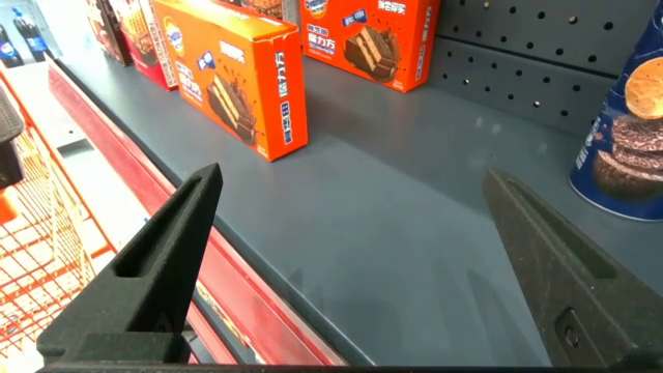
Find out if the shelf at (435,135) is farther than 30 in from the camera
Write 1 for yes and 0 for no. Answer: 0
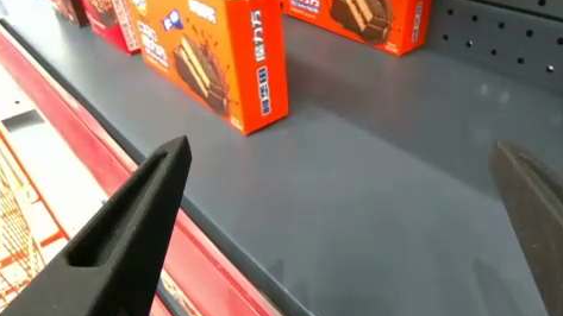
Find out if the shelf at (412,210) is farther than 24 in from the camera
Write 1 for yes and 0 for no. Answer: 0
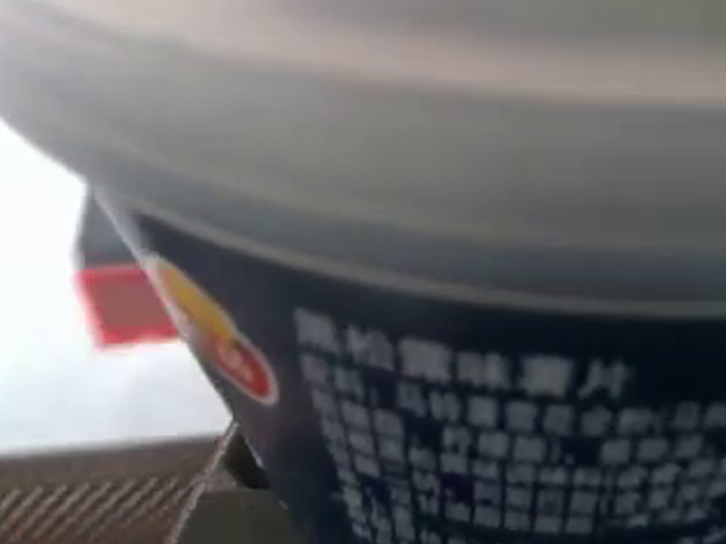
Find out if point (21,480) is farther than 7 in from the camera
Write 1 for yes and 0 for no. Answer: 1
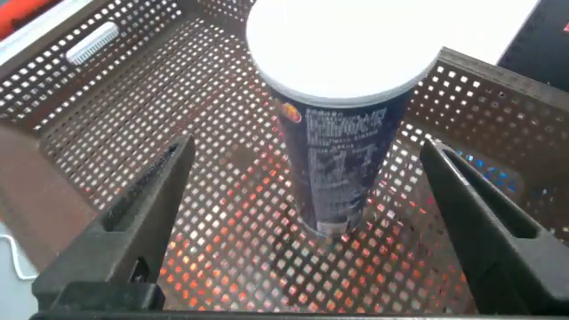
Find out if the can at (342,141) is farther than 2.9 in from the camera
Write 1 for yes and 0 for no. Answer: 1
